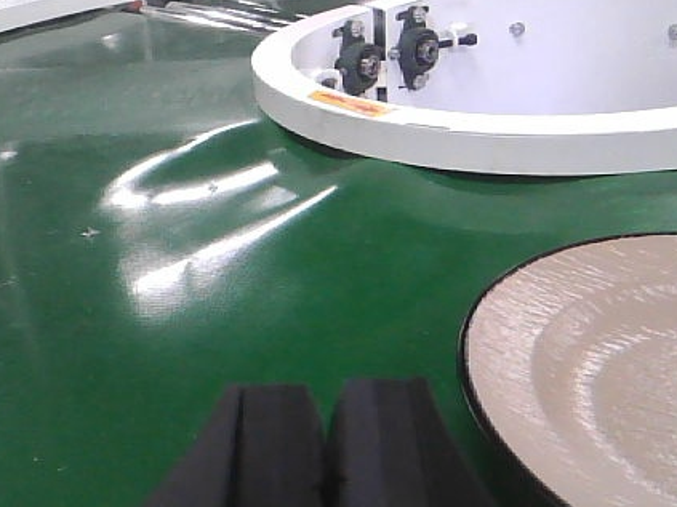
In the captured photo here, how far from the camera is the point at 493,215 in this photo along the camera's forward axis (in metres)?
0.513

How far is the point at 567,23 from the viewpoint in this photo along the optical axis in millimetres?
1047

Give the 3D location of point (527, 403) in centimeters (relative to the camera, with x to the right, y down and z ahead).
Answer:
(7.3, 5.8, 31.0)

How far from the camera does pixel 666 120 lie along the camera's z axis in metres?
0.543

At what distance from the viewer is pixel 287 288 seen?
44.9 cm

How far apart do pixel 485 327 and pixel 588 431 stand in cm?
5.8

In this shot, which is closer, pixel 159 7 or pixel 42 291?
pixel 42 291

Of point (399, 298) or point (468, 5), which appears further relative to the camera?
point (468, 5)

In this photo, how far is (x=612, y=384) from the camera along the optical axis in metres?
0.325

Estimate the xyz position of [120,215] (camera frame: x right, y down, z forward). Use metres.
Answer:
(-0.151, -0.027, 0.548)

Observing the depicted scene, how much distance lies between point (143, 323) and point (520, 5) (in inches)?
31.53

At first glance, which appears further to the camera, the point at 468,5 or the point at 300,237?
the point at 468,5

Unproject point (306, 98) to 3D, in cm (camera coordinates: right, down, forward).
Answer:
(-2.6, -12.5, 63.5)

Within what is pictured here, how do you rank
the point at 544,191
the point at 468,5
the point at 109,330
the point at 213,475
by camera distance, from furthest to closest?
the point at 468,5, the point at 544,191, the point at 109,330, the point at 213,475

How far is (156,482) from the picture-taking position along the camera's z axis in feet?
1.049

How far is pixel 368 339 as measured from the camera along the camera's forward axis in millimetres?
401

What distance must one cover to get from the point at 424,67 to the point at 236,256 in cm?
60.4

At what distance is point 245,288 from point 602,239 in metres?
0.194

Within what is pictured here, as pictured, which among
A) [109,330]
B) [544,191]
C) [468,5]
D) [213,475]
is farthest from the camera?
[468,5]

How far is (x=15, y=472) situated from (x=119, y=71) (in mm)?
661

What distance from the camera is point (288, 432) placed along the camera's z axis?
106 millimetres

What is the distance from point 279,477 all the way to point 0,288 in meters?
0.415

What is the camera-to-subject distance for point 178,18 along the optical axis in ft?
3.758
